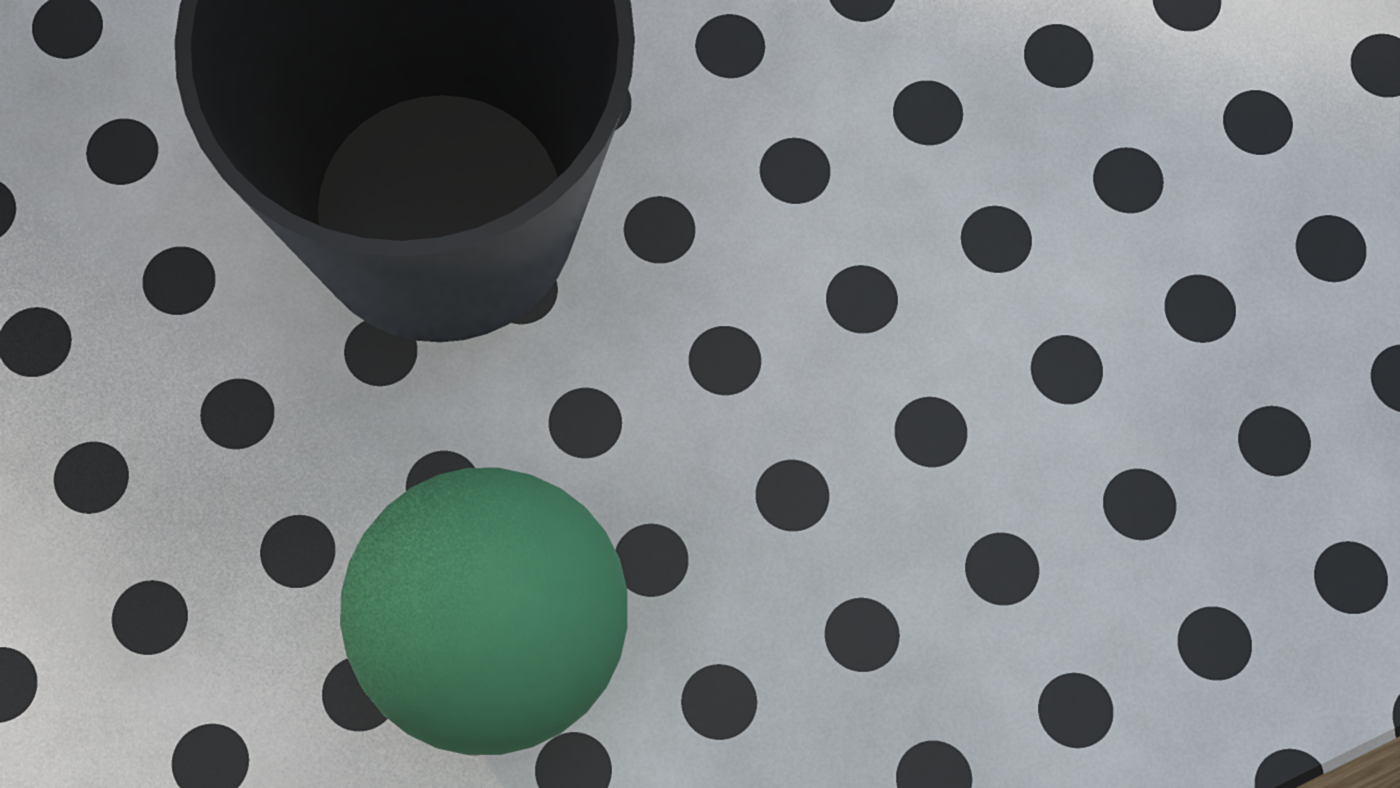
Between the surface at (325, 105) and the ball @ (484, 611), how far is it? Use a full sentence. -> The distance separating the ball @ (484, 611) and the surface at (325, 105) is roughly 12.8 cm.
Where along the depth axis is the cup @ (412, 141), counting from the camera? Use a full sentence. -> The z-distance from the camera to the cup @ (412, 141) is 52.8 cm.
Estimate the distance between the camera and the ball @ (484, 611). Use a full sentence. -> From where the picture was taken, the ball @ (484, 611) is about 44.5 cm away.
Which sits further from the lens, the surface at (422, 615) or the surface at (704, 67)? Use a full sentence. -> Comparing the surface at (704, 67) with the surface at (422, 615), the object at greater depth is the surface at (704, 67).
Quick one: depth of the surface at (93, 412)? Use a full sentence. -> The image puts the surface at (93, 412) at a depth of 51.2 cm.
